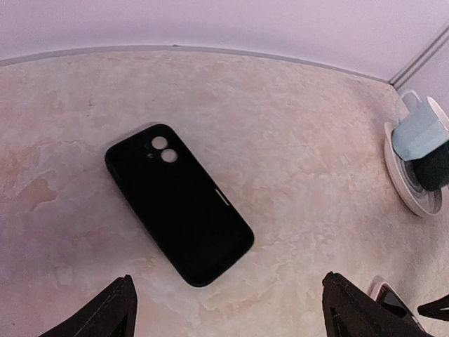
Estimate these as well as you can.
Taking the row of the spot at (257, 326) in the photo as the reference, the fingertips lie above it.
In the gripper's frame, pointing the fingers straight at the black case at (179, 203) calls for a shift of 4.1 cm left and 3.6 cm down.
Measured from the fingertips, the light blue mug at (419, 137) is 40.5 cm away.
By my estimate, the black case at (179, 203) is 21.7 cm from the camera.
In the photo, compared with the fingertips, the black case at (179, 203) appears higher.
